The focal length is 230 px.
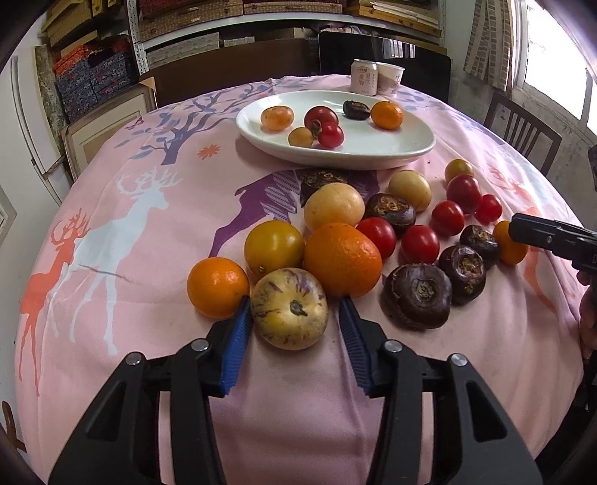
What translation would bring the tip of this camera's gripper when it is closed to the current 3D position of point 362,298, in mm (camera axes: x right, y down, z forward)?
(42, -1, 7)

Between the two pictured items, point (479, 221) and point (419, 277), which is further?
point (479, 221)

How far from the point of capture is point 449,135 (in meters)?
0.302

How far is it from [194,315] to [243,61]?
1.244m

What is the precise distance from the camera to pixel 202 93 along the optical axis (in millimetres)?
924

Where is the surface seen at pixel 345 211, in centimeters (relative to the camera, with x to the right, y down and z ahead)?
(3.2, -2.2, 14.3)

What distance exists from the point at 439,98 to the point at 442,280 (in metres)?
1.699

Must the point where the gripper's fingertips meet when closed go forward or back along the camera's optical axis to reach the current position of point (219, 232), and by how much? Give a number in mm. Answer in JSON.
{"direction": "forward", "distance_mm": 48}

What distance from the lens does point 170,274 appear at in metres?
0.153

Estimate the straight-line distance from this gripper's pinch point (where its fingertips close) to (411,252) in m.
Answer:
0.084

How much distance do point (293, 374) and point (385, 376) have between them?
62 mm

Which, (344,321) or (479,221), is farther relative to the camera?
(479,221)

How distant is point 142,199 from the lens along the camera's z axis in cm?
21.2

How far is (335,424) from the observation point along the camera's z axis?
0.089 meters

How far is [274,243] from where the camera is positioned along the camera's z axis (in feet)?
0.418

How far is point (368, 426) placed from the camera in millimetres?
86

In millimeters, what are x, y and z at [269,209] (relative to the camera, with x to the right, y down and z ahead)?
(-21, -30, 191)

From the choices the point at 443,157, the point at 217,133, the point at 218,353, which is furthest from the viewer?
the point at 217,133

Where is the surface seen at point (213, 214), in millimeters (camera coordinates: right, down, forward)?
(-72, -27, 192)

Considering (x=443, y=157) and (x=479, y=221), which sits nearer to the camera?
(x=479, y=221)

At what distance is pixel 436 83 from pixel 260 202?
1.663 meters

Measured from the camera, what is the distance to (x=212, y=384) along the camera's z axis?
60 millimetres

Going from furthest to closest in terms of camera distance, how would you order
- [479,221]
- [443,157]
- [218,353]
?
[443,157]
[479,221]
[218,353]

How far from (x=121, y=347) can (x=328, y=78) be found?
73.1cm

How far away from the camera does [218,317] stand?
115 mm

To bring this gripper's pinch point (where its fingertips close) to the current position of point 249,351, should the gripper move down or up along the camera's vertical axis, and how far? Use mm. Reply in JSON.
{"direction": "down", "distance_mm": 25}

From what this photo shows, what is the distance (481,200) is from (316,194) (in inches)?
6.49
